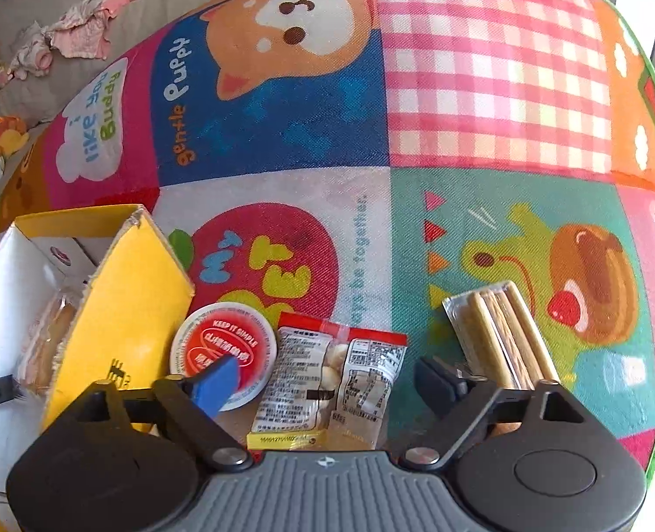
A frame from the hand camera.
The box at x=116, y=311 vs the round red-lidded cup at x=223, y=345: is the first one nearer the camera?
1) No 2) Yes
2
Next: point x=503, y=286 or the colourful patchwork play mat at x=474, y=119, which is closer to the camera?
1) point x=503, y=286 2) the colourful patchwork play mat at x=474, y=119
1
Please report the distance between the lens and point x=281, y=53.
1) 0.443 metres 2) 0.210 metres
2
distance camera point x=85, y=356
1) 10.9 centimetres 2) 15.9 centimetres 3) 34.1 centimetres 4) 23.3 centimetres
1
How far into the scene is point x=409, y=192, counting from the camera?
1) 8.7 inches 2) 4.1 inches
1
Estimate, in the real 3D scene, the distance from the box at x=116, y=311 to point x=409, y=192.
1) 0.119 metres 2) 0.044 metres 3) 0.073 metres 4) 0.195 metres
4
